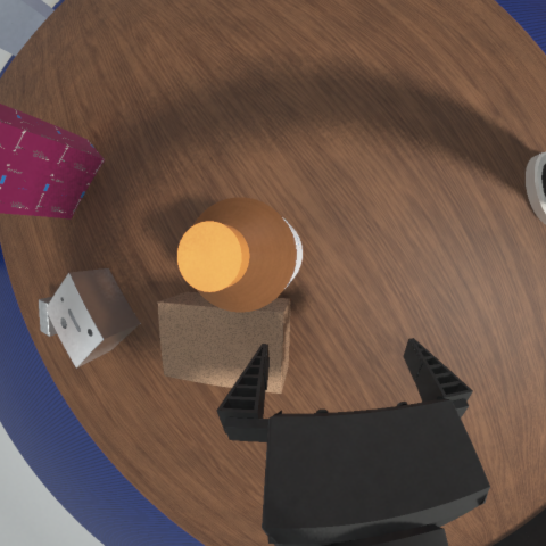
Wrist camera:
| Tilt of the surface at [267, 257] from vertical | 37° |
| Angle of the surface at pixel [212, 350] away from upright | 90° |
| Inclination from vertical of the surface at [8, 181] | 0° |
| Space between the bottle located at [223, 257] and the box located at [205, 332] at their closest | 8 millimetres |
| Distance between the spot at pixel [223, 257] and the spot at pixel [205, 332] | 112 millimetres |
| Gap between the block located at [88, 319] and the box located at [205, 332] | 64 millimetres |
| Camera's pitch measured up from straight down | 10° |
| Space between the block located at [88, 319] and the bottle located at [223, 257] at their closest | 134 millimetres |
